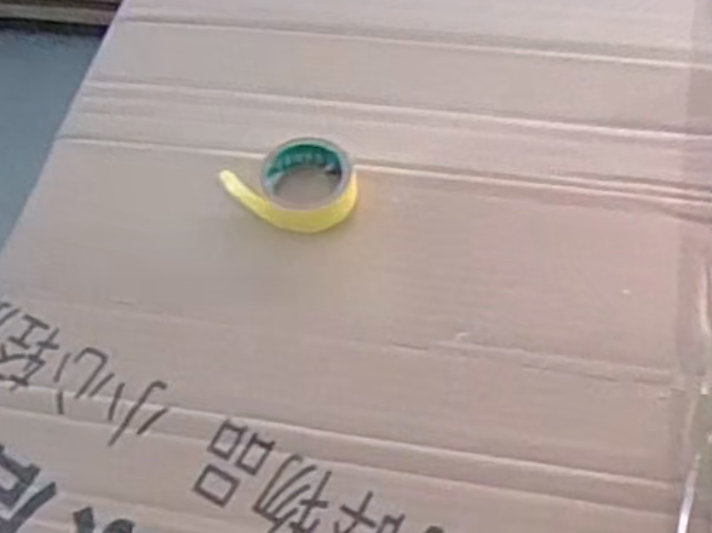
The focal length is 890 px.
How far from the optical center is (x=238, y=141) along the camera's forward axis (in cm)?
48.4

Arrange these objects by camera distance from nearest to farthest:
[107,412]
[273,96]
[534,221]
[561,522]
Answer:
1. [561,522]
2. [107,412]
3. [534,221]
4. [273,96]

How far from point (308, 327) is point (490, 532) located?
124mm

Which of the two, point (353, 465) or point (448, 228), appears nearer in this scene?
point (353, 465)

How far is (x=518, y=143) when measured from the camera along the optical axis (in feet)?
1.554

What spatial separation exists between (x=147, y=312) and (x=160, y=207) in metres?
0.065

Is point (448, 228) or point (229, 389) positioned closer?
point (229, 389)

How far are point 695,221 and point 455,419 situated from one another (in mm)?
159

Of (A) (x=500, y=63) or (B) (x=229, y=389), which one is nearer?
(B) (x=229, y=389)

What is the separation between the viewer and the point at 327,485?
375mm

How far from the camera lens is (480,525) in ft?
1.189

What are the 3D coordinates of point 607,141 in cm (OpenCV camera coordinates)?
(13.3, -6.6, 47.0)

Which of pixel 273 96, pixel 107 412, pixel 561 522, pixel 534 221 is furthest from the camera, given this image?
pixel 273 96

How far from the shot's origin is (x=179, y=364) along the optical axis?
411 mm

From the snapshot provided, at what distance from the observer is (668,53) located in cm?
50.1

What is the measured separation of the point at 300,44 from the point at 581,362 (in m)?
0.253

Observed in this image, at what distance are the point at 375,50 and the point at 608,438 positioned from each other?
0.261 meters

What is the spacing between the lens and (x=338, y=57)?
1.688ft

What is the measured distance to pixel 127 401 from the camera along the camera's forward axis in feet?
1.322

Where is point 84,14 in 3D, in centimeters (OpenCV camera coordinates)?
(-46.1, -42.8, 152.6)

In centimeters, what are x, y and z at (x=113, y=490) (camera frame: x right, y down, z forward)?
(-10.3, 9.5, 38.0)

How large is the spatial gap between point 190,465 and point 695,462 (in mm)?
212

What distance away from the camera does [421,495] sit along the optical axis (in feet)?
1.215
